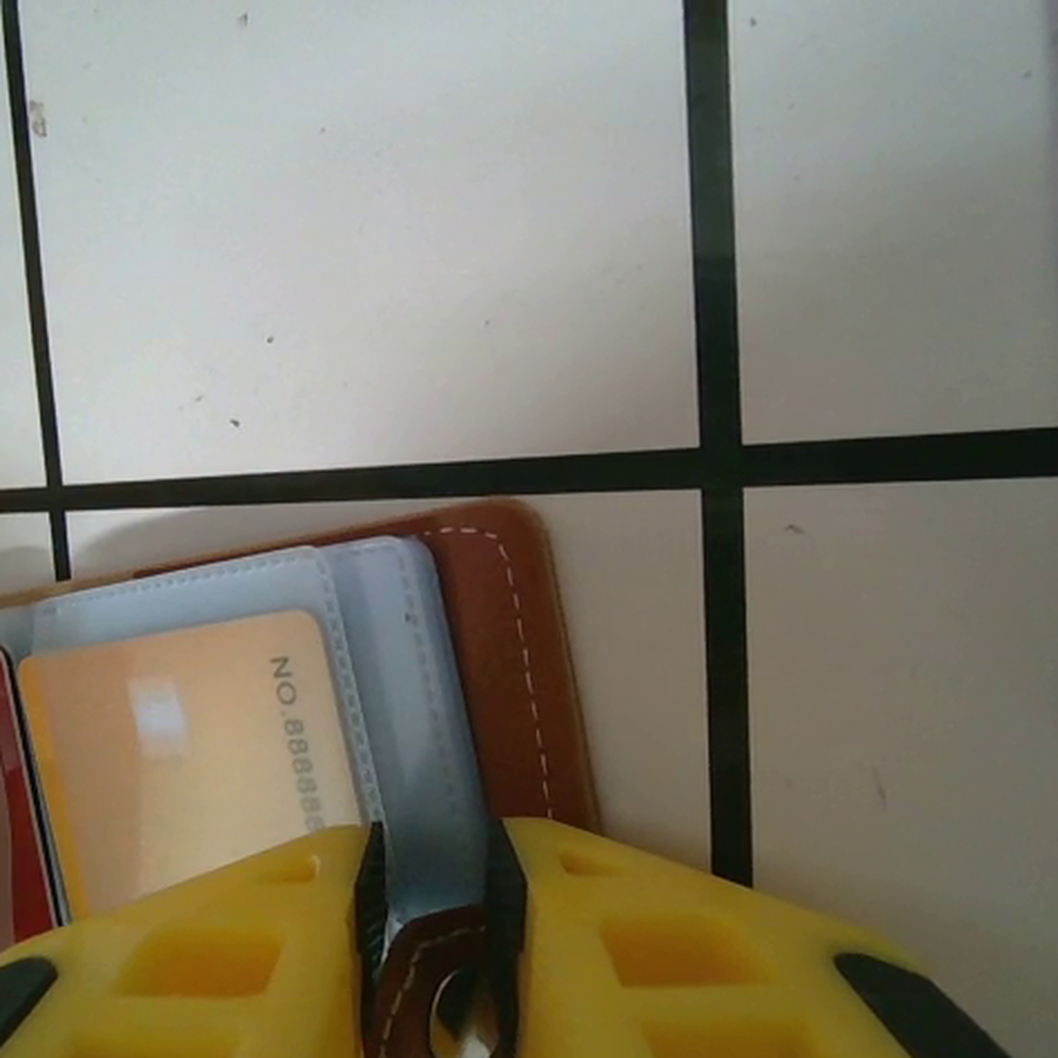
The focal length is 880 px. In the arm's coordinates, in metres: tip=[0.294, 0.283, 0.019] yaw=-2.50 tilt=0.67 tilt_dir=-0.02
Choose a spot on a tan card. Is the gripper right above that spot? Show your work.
Tan card: pixel (188, 747)
Going straight down, the gripper lands at: (444, 866)
Offset right in the picture ≈ -0.035 m
Offset up in the picture ≈ 0.009 m
Picture right, in the arm's axes = (cos(yaw), sin(yaw)) = (cos(-2.50), sin(-2.50)) = (-0.801, -0.598)
Picture up, in the arm's axes = (-sin(yaw), cos(yaw)) = (0.598, -0.801)
Move = offset right * picture right + offset up * picture up = -0.035 * (-0.801, -0.598) + 0.009 * (0.598, -0.801) = (0.033, 0.014) m
Goal = tip + move = (0.294, 0.283) + (0.033, 0.014) = (0.327, 0.297) m
Distance to move = sqrt(0.033^2 + 0.014^2) = 0.036 m
Lined up (within 0.02 m)? 0.036 >= 0.02, so no
